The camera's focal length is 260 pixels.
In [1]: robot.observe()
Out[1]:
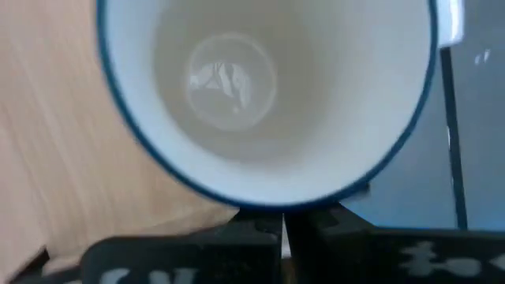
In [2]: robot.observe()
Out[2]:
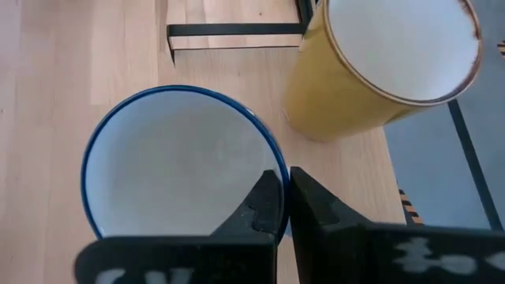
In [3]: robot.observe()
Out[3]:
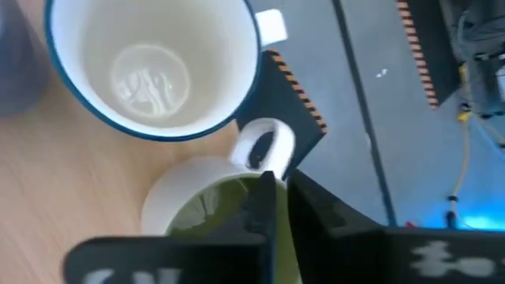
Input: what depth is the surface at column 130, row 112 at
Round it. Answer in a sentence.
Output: It's about 19 cm away.
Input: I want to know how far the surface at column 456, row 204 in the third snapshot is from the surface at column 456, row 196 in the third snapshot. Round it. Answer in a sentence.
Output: My estimate is 7 cm.
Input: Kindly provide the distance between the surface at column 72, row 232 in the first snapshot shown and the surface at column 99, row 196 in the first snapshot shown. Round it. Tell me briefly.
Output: Straight line: 3 cm.
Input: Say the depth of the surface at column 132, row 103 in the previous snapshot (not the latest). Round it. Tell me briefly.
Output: Estimated at 11 cm.
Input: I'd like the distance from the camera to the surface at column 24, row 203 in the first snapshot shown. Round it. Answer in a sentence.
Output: The surface at column 24, row 203 in the first snapshot shown sits about 15 cm away.
